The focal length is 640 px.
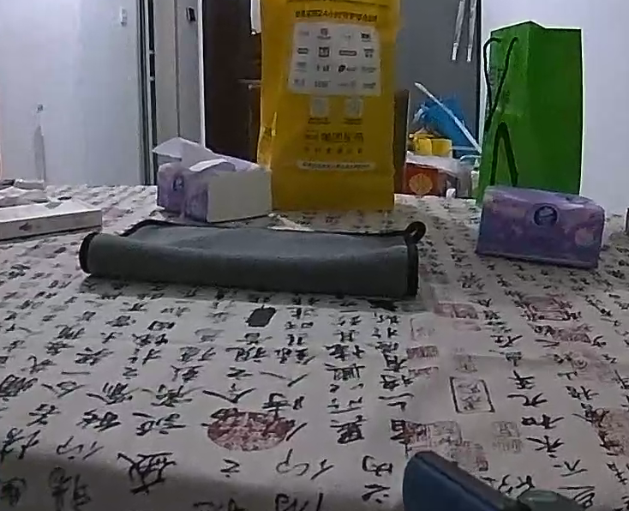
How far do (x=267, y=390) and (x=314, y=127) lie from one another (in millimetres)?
518

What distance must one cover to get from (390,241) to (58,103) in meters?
2.792

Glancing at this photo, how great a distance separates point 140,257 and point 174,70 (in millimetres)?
4333

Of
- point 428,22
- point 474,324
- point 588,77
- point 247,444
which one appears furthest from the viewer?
point 428,22

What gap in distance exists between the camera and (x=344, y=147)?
0.831 meters

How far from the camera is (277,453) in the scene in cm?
29.2

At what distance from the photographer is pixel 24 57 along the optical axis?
9.568ft

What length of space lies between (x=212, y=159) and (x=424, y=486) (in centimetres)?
70.6

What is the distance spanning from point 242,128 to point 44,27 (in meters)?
2.332

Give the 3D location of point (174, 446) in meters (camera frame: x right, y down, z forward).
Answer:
(-0.066, 0.092, 0.291)

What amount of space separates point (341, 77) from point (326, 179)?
0.451 ft

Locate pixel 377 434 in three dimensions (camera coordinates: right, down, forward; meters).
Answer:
(0.033, 0.088, 0.311)

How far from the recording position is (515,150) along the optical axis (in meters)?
0.803

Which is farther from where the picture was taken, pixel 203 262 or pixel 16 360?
pixel 203 262

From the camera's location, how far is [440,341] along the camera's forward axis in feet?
1.422

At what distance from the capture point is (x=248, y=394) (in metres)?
0.348

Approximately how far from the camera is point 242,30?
493.8 centimetres

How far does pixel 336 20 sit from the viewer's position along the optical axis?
2.540 feet

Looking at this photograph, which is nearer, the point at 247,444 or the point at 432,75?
the point at 247,444

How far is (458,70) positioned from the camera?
3.260 metres

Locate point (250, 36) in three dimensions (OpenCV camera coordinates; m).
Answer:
(-0.467, -1.773, 4.929)

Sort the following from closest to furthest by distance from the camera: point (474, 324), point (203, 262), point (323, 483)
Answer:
point (323, 483) → point (474, 324) → point (203, 262)
